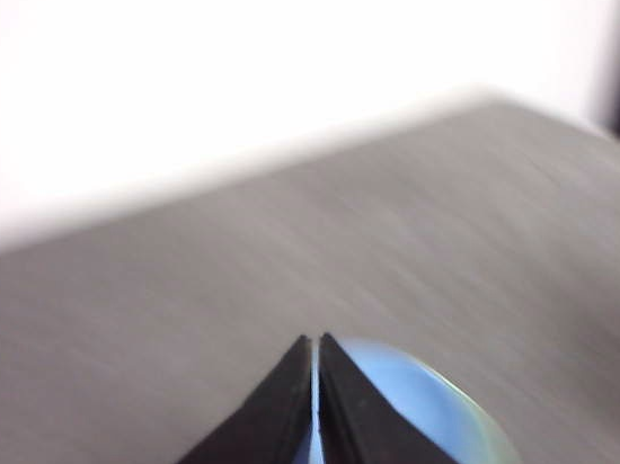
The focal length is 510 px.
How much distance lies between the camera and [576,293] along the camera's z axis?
624mm

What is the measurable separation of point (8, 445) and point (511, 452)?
42.9 cm

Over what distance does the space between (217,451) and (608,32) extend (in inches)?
49.46

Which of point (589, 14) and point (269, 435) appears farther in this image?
point (589, 14)

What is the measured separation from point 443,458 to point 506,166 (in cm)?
89.1

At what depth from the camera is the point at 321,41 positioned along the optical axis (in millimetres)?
804

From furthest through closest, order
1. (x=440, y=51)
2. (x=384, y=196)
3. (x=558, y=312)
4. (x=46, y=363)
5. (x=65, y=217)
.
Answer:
(x=440, y=51), (x=384, y=196), (x=65, y=217), (x=558, y=312), (x=46, y=363)

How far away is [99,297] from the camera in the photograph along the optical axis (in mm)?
591

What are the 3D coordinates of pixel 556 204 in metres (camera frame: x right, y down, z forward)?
(0.383, -0.043, 0.794)

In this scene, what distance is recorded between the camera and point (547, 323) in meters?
0.578

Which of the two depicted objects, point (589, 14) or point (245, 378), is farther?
point (589, 14)

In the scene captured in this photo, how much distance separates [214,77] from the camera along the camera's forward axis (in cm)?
72.9

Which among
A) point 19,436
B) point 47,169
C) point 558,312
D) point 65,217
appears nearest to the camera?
point 19,436

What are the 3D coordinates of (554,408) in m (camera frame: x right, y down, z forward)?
(0.231, 0.167, 0.485)

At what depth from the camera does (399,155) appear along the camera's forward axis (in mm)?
907

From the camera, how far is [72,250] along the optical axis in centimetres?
66.2

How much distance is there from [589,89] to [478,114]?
0.921 ft

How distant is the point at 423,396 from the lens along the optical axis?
47.8 centimetres

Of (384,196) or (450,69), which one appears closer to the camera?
(384,196)

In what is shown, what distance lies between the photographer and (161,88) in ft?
2.270

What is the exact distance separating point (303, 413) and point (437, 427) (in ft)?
1.303

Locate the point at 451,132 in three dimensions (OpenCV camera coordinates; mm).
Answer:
(276, -195, 995)

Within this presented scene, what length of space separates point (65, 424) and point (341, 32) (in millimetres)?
661
